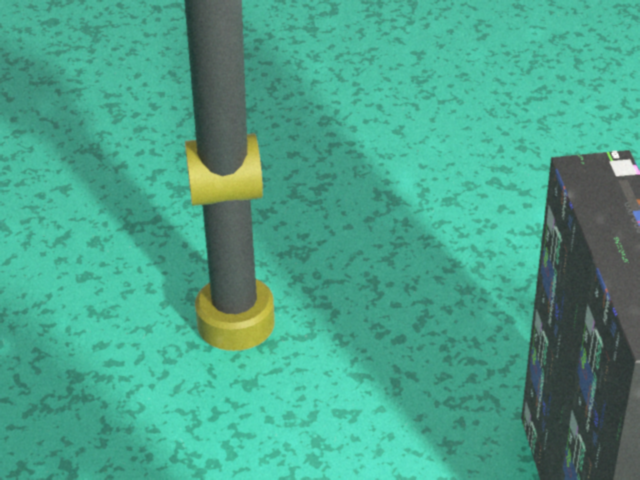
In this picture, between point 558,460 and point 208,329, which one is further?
point 208,329

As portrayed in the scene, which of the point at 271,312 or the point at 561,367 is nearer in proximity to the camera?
the point at 561,367

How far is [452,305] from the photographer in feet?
4.25

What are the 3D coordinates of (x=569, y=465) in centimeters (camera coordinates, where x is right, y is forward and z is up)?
(18.5, 103.8, -16.7)

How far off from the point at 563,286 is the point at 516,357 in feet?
0.82

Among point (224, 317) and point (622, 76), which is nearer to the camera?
point (224, 317)

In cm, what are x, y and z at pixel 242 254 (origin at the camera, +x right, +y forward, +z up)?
(-6.7, 120.0, -1.2)

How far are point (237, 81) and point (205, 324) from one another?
10.89 inches

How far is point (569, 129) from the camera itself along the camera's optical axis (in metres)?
1.50

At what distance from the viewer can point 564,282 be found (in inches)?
39.39

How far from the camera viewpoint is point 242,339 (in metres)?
1.24

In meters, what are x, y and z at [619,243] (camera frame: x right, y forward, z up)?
(0.200, 0.932, -0.002)

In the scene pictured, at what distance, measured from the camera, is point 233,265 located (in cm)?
120.4

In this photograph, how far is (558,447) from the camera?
3.499 feet

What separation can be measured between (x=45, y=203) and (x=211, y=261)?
0.931 feet

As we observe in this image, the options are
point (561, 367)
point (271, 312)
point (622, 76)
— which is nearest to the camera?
point (561, 367)

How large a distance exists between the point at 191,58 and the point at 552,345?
0.35m

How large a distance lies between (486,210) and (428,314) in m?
0.16

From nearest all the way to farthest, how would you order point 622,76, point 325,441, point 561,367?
point 561,367 → point 325,441 → point 622,76

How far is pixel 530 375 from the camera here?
1138 millimetres

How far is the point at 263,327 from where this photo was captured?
4.099 ft

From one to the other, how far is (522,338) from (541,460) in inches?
6.35

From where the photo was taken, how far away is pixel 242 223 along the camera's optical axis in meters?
1.18
